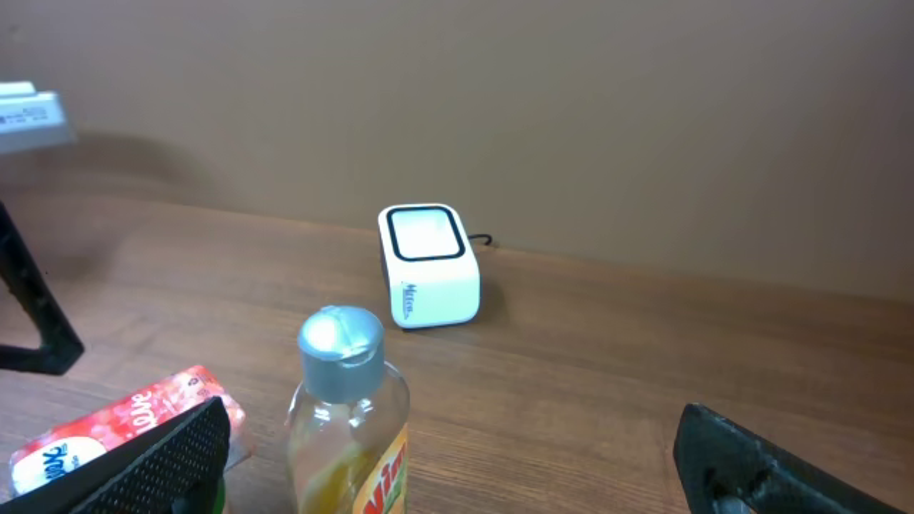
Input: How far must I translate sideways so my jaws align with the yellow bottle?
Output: Left: 3.8 cm.
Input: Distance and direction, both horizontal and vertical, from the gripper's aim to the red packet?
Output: Left: 14.7 cm, down: 7.3 cm.
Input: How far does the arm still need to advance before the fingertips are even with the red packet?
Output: ~6.6 cm.
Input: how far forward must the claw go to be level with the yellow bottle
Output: ~6.1 cm.
